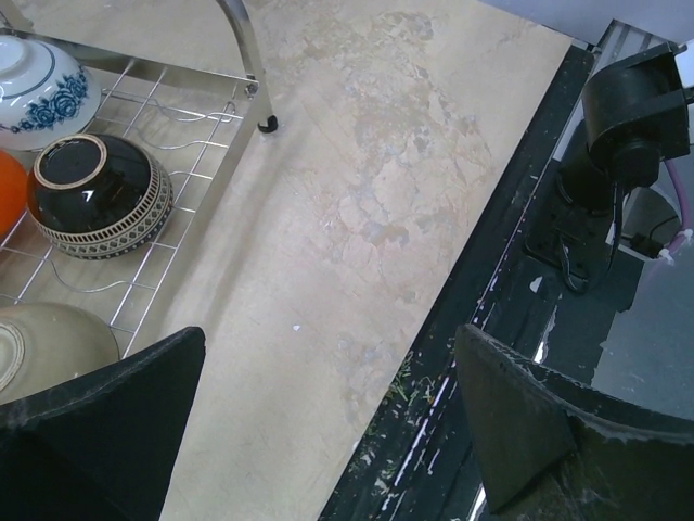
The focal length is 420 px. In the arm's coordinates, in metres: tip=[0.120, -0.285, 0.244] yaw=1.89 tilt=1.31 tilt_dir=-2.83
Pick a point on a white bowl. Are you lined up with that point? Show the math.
White bowl: pixel (49, 92)
Where the gripper would land, going straight down: (335, 420)
Error right in the image ≈ -0.261 m
Error up in the image ≈ 0.266 m
Image right, in the arm's axes = (cos(yaw), sin(yaw)) = (cos(1.89), sin(1.89)) = (-0.314, 0.949)
Image up, in the arm's axes = (-sin(yaw), cos(yaw)) = (-0.949, -0.314)
Move = error right · image right + error up · image up = -0.261 · (-0.314, 0.949) + 0.266 · (-0.949, -0.314) = (-0.170, -0.331) m
New position = tip + move = (0.120, -0.285) + (-0.170, -0.331) = (-0.050, -0.616) m
Length of the move = √((-0.170)² + (-0.331)²) = 0.372 m
Lined up (within 0.02 m)? 0.372 ≥ 0.02, so no
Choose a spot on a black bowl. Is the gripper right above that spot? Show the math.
Black bowl: pixel (100, 192)
Where the gripper would land, going straight down: (335, 420)
Error right in the image ≈ -0.178 m
Error up in the image ≈ 0.149 m
Image right, in the arm's axes = (cos(yaw), sin(yaw)) = (cos(1.89), sin(1.89)) = (-0.314, 0.949)
Image up, in the arm's axes = (-sin(yaw), cos(yaw)) = (-0.949, -0.314)
Move = error right · image right + error up · image up = -0.178 · (-0.314, 0.949) + 0.149 · (-0.949, -0.314) = (-0.086, -0.216) m
New position = tip + move = (0.120, -0.285) + (-0.086, -0.216) = (0.034, -0.501) m
Length of the move = √((-0.086)² + (-0.216)²) = 0.232 m
Lined up (within 0.02 m)? 0.232 ≥ 0.02, so no
